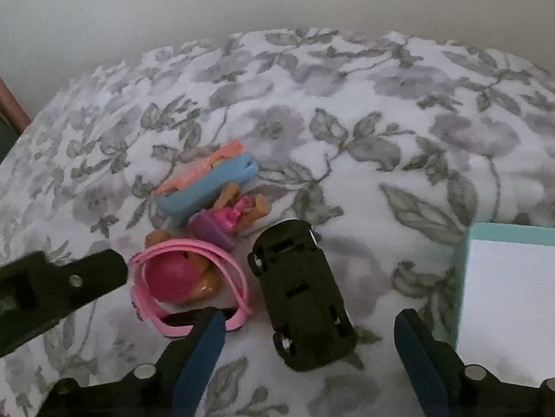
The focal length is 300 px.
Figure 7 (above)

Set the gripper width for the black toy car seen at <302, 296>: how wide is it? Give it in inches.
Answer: 1.3 in.
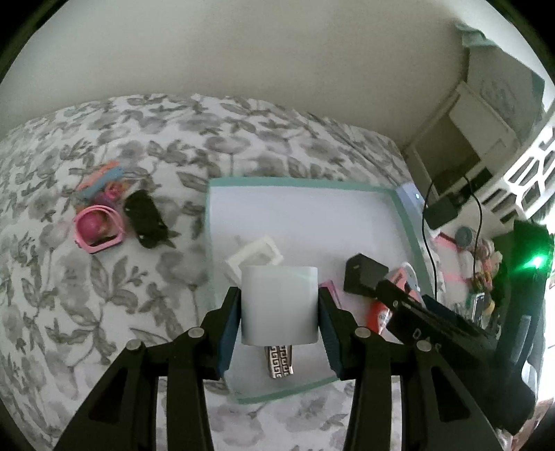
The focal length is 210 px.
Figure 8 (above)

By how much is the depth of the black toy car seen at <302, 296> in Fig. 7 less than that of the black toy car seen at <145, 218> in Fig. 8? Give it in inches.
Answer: 2.5 in.
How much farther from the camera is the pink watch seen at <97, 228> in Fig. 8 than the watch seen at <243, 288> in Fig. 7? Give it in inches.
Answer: 1.0 in.
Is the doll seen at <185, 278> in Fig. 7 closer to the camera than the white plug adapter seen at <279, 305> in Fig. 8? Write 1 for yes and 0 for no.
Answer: 0
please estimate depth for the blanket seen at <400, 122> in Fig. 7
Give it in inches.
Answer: 8.1 in.
